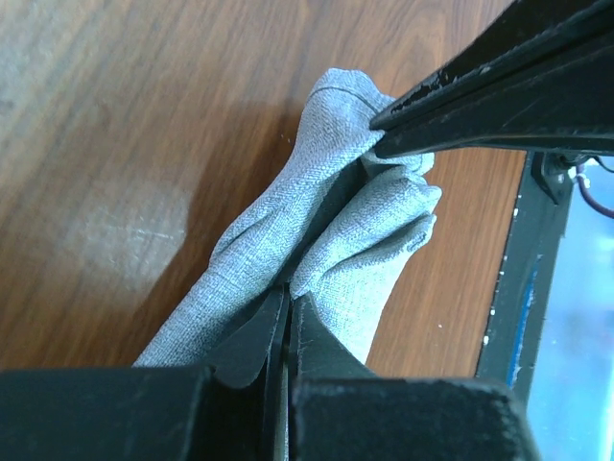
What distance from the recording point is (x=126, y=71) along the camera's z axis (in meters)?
0.115

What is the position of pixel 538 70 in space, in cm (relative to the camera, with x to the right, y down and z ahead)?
(4.3, -3.1, 7.1)

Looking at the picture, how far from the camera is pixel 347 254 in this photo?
0.439 ft

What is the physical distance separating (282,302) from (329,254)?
2.3 cm

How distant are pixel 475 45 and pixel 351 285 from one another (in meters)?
0.087

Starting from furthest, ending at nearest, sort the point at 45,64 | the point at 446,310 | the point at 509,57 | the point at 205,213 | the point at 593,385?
the point at 593,385 → the point at 446,310 → the point at 205,213 → the point at 45,64 → the point at 509,57

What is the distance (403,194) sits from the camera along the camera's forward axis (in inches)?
4.99

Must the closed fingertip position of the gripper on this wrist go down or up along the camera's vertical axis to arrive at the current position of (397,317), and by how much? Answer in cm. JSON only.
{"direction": "down", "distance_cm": 2.4}

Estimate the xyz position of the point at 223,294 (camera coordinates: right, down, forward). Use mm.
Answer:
(-29, 19, 119)

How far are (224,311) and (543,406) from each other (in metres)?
0.415

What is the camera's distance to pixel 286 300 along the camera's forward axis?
0.126 metres

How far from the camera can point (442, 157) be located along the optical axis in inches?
9.56

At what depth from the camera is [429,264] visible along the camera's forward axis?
0.238 metres

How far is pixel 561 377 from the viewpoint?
429 millimetres

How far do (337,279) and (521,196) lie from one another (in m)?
0.269

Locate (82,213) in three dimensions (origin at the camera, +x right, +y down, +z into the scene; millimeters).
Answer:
(-68, -6, 109)

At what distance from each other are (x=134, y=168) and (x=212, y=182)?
0.027m

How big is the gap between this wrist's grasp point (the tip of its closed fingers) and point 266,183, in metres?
0.046

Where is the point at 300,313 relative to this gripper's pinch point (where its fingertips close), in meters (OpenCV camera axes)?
(0.004, -0.001, -0.037)

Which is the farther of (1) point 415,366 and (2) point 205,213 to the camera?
(1) point 415,366

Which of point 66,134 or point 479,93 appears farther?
point 66,134

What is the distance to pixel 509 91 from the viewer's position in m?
0.075

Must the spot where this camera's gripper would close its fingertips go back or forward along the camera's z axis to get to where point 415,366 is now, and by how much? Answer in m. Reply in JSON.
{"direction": "forward", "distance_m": 0.086}

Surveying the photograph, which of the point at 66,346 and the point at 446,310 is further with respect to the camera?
the point at 446,310

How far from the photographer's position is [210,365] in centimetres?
7.5

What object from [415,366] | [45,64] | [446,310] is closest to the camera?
[45,64]

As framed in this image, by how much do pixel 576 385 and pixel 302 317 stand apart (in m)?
0.526
